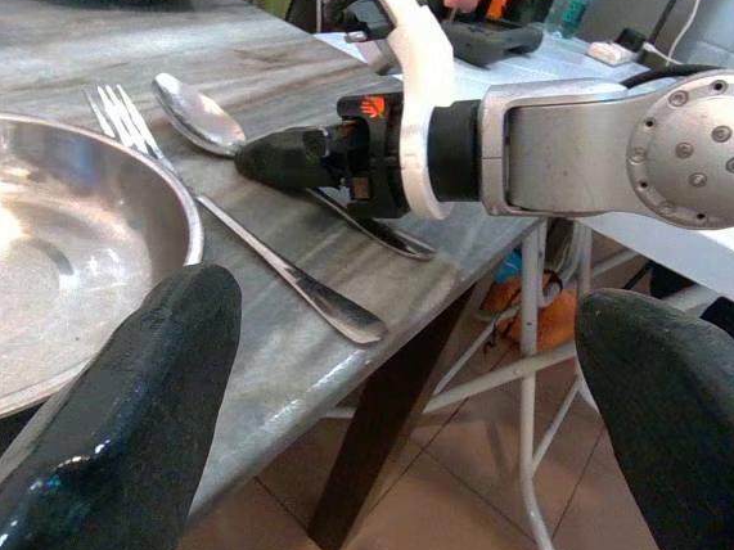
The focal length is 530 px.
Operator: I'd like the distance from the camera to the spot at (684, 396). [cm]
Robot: I'd estimate 7 cm.
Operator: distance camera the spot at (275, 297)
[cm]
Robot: The spot at (275, 297) sits about 22 cm away.
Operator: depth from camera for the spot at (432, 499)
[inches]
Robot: Looks like 35 in.
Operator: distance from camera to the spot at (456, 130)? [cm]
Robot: Close to 23 cm.
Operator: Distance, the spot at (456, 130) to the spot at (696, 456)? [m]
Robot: roughly 0.18 m
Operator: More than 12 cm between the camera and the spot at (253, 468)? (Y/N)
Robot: Y
